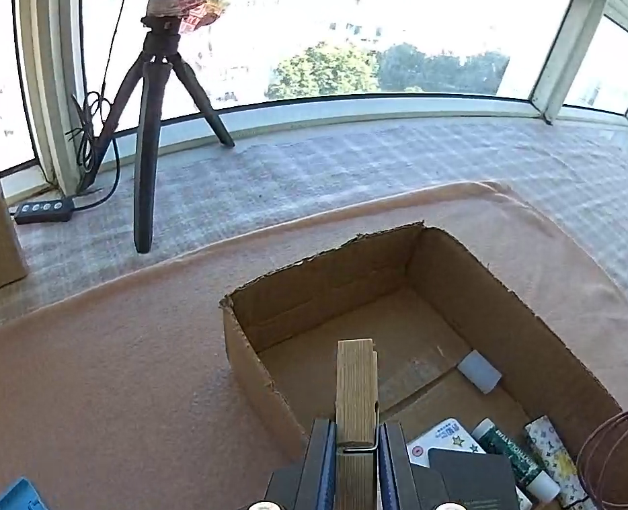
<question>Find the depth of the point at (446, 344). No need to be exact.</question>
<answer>29 centimetres.</answer>
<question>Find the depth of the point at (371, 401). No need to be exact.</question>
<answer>12 centimetres.</answer>
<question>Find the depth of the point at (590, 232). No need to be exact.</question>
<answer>47 centimetres.</answer>
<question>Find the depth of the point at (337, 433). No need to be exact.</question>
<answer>12 centimetres.</answer>
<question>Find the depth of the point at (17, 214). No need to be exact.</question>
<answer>35 centimetres.</answer>
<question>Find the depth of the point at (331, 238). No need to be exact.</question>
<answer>37 centimetres.</answer>
